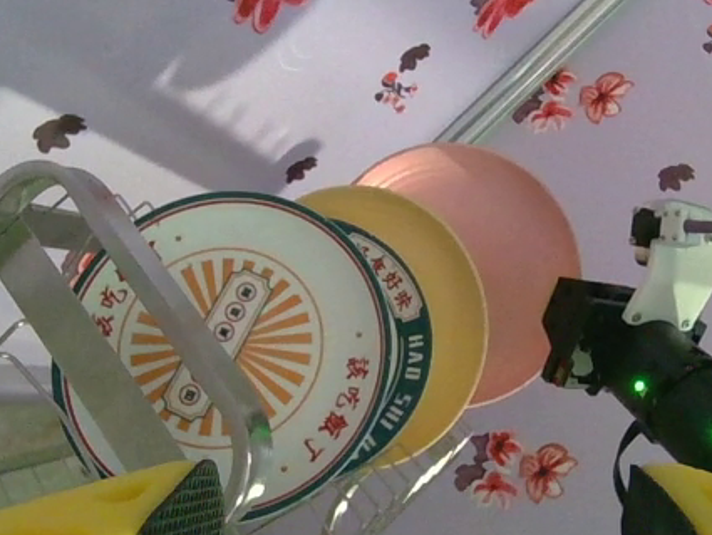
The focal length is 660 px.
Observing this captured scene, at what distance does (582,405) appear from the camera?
0.74m

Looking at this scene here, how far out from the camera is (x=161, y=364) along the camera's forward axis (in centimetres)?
37.5

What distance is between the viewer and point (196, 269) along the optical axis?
390 mm

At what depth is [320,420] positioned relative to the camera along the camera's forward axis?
362 millimetres

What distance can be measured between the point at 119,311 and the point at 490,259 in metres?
0.28

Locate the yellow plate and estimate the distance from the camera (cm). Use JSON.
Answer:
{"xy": [449, 299], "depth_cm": 44.1}

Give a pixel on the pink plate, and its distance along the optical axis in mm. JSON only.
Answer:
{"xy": [516, 238], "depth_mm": 529}

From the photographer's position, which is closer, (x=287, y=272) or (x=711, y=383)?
(x=711, y=383)

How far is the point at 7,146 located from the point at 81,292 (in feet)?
0.75

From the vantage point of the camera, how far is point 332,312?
380 mm

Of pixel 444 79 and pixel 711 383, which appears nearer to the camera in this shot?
pixel 711 383

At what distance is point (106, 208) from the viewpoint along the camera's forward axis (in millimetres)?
317

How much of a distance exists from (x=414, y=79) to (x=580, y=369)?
44.9 cm

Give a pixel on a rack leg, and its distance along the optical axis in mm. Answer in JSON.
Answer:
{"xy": [29, 264], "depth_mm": 347}

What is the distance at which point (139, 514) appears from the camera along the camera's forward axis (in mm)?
76

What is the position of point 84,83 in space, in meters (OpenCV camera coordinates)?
(-0.211, -0.145, 0.529)

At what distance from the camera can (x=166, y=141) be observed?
0.62 metres

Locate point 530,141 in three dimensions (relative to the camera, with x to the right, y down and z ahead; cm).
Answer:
(22.5, -16.2, 82.8)

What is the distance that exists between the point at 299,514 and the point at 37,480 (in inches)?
12.68

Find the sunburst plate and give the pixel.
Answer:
(223, 341)
